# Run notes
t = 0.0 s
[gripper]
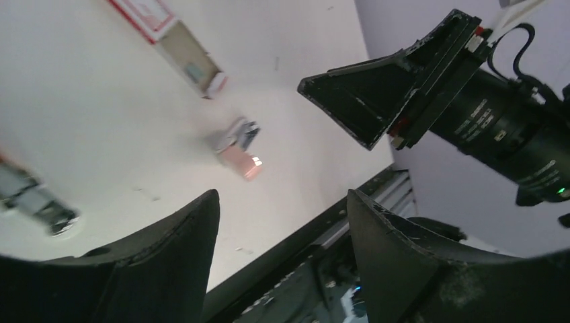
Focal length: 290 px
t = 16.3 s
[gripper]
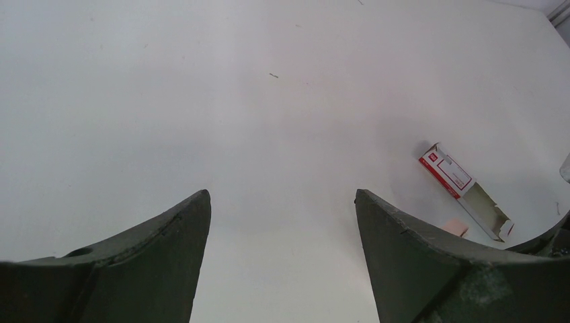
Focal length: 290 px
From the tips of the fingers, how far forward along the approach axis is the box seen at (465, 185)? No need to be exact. 12 cm
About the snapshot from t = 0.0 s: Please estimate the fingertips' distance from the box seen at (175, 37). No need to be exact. 21 cm
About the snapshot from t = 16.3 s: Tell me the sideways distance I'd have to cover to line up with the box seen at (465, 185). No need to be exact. Right by 22 cm
